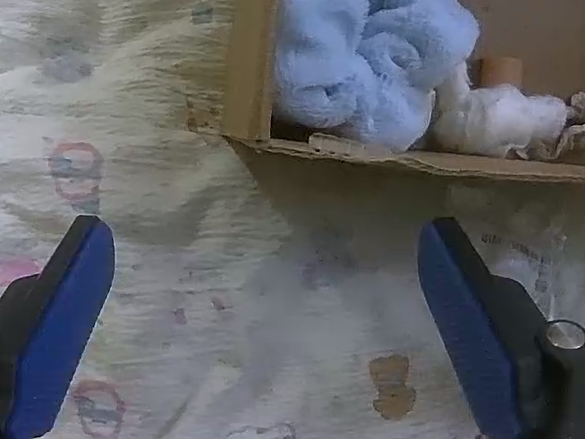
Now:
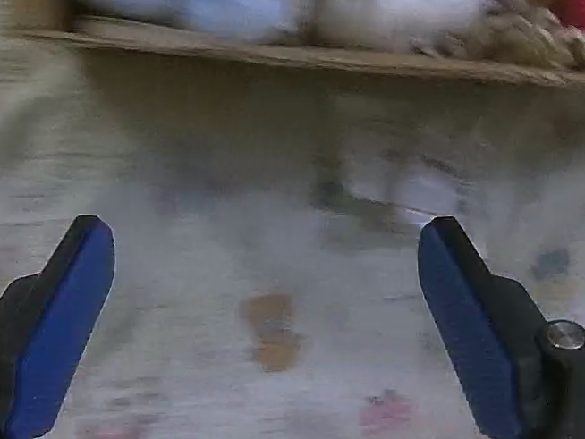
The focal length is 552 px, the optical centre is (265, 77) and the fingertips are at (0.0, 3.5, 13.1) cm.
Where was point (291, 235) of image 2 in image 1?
[409, 306]
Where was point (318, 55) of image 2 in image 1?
[441, 159]
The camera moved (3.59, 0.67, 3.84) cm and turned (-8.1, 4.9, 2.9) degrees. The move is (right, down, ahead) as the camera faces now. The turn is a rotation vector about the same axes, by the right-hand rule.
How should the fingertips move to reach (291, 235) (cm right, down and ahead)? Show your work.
Same point in image 1: (409, 306)
Lens distortion: too large to triangulate
Depth ~ 18.7 cm
Right of the camera = (x - centre x) * depth / focal length = (291 - 265) * 18.7 / 552 = 0.9 cm
Down from the camera = (y - centre y) * depth / focal length = (235 - 77) * 18.7 / 552 = 5.4 cm
From the fingertips = (right, down, depth) - fingertips = (0.9, 5.4, 18.7) - (0.0, 3.5, 13.1) = (0.9, 1.9, 5.6) cm
Would the fingertips close on that exact spot? no
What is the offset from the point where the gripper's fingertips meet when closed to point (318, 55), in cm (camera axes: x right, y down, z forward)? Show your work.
Same point in image 1: (441, 159)
Lens distortion: too large to triangulate
Depth ~ 12.1 cm
Right of the camera = (x - centre x) * depth / focal length = (318 - 265) * 12.1 / 552 = 1.2 cm
Down from the camera = (y - centre y) * depth / focal length = (55 - 77) * 12.1 / 552 = -0.5 cm
From the fingertips = (right, down, depth) - fingertips = (1.2, -0.5, 12.1) - (0.0, 3.5, 13.1) = (1.2, -4.0, -1.0) cm
Would the fingertips close on that exact spot? no
